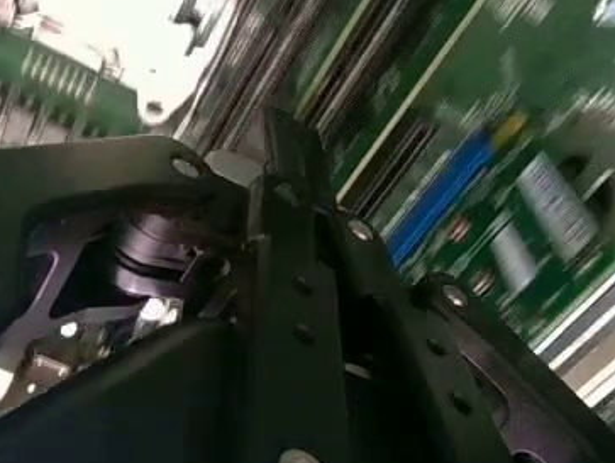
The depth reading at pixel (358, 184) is 0.20m.
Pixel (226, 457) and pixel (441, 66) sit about 0.14m from each other.
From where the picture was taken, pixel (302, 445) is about 0.07m away.
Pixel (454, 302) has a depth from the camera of 0.12m.
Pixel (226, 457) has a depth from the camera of 0.07m.
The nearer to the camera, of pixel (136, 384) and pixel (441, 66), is pixel (136, 384).
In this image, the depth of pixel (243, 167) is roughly 0.14m.
